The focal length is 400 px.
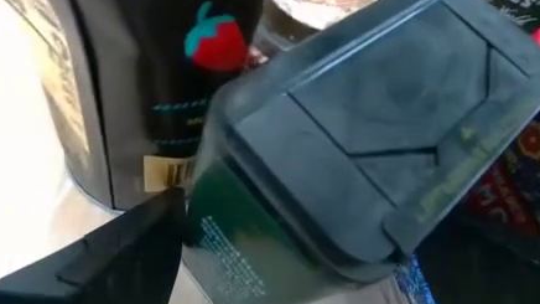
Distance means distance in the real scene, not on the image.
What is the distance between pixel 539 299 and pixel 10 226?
122mm

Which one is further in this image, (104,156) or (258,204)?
(104,156)

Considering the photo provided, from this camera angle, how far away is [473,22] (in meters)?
0.07

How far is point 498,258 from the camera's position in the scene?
0.07 metres

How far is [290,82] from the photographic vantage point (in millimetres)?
63

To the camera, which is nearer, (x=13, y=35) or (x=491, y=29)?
(x=491, y=29)

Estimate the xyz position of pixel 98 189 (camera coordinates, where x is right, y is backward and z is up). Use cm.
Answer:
(-4.6, -10.7, -1.0)

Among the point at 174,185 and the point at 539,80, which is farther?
the point at 174,185

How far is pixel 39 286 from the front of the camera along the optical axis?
5.9cm

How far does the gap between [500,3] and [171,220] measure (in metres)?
0.11

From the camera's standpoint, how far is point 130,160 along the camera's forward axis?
0.304 feet

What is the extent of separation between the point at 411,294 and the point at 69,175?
10.7 cm

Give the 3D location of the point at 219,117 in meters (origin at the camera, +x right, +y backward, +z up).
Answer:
(-0.008, -0.062, 0.005)

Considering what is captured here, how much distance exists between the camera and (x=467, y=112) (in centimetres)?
6.5

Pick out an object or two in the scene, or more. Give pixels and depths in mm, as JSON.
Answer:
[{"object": "black flip lid", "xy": [387, 153], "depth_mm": 60}]

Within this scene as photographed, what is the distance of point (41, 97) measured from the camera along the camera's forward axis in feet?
0.42

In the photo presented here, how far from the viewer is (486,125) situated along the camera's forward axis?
6.4 centimetres
